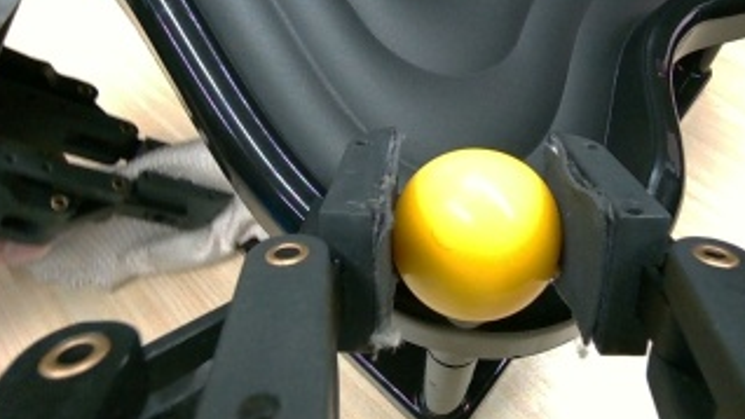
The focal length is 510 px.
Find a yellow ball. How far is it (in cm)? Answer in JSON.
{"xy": [476, 235], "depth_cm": 8.5}
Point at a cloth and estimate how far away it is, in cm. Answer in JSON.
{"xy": [132, 237], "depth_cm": 21.6}
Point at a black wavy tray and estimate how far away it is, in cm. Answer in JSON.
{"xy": [425, 12], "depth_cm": 16.5}
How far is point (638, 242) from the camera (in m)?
0.07
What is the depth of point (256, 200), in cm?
11.4
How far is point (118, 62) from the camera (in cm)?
31.6
